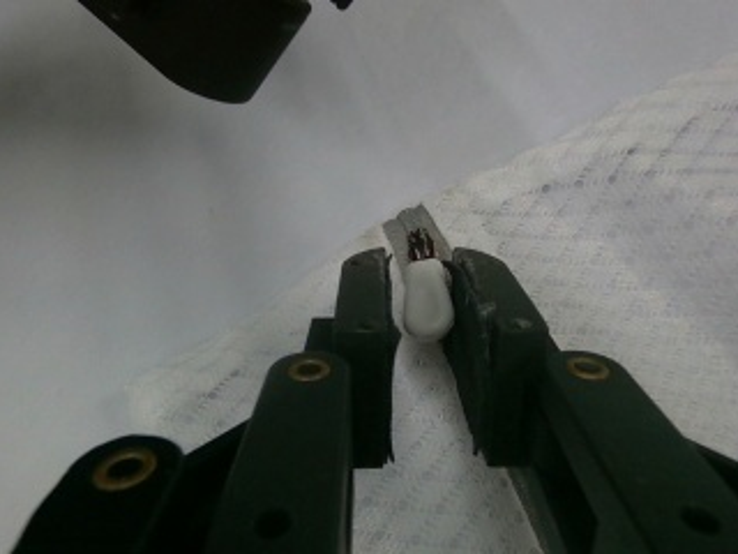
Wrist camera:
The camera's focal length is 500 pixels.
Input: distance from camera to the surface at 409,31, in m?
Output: 0.159 metres.
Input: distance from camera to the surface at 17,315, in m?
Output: 0.156 metres.
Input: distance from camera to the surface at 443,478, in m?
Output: 0.104 metres.
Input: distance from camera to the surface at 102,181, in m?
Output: 0.169 metres.
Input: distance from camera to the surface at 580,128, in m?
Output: 0.128 metres.
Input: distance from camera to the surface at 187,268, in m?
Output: 0.145 metres.
